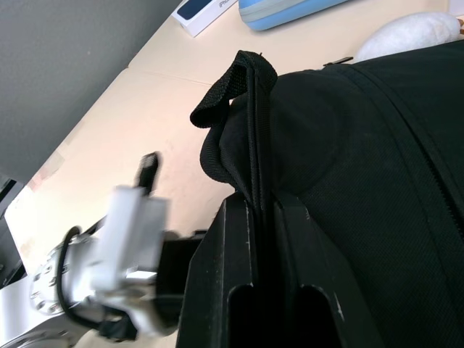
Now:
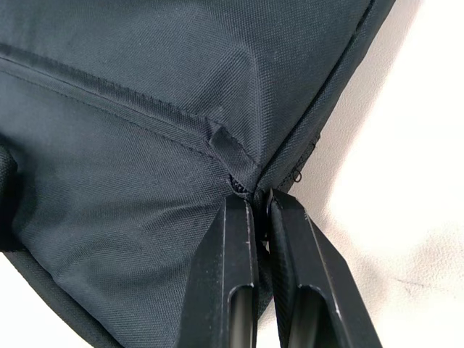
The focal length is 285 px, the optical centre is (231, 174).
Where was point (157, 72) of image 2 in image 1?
out of view
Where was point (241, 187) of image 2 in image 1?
moved
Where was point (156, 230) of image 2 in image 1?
out of view
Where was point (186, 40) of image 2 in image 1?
out of view
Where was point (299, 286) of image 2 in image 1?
on the gripper
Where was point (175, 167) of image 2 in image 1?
out of view
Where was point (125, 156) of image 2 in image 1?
out of view
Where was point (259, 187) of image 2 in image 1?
moved
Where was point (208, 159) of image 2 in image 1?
out of view
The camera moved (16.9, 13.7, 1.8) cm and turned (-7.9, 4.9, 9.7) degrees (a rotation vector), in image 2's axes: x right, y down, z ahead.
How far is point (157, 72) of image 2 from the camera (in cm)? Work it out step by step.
In image 1: out of view, so can't triangulate
Depth by eye ≈ 11.2 cm
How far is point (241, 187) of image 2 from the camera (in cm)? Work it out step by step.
In image 1: it moved, so can't triangulate
Depth by eye ≈ 9.1 cm
